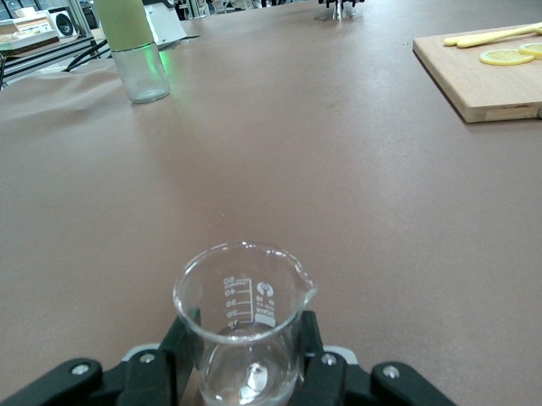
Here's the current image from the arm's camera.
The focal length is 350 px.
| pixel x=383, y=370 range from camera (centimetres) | 11 |
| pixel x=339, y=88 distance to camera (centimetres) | 48 |
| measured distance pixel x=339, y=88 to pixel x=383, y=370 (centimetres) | 43 |
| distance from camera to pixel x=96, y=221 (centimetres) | 29 |
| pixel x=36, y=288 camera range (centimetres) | 24 |
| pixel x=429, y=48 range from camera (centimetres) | 52 |
